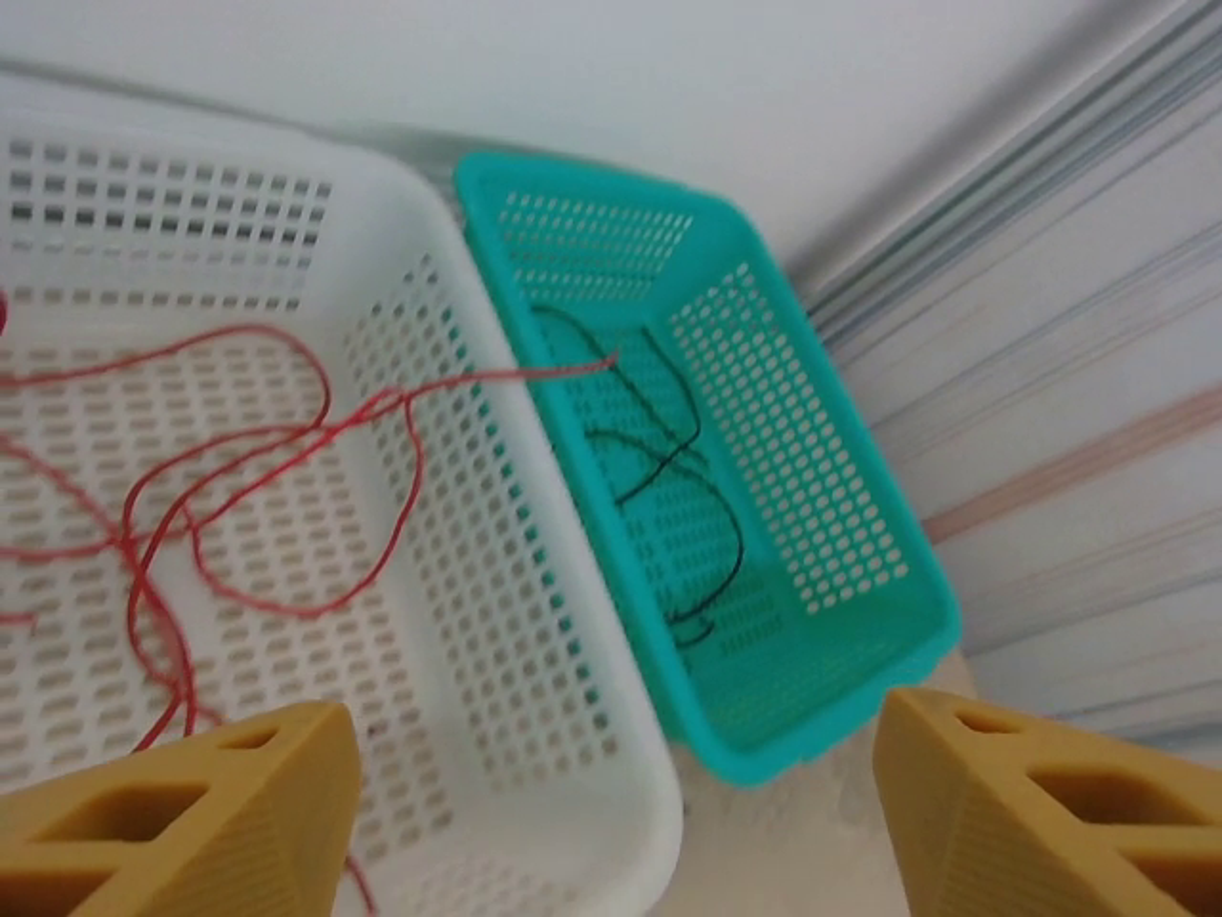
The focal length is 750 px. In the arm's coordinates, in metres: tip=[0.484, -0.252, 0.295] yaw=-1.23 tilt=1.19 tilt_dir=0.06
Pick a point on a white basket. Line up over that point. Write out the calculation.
White basket: pixel (159, 224)
Going straight down, the gripper lands at: (189, 908)
Gap right in the image ≈ -0.104 m
Gap up in the image ≈ 0.247 m
Image right, in the arm's axes = (cos(yaw), sin(yaw)) = (cos(-1.23), sin(-1.23)) = (0.334, -0.942)
Image up, in the arm's axes = (-sin(yaw), cos(yaw)) = (0.942, 0.334)
Move = gap right × image right + gap up × image up = -0.104 × (0.334, -0.942) + 0.247 × (0.942, 0.334) = (0.198, 0.180) m
Goal = tip + move = (0.484, -0.252) + (0.198, 0.180) = (0.682, -0.072) m
Length of the move = √(0.198² + 0.180²) = 0.268 m
Lined up already (within 0.02 m)? 0.268 ≥ 0.02, so no
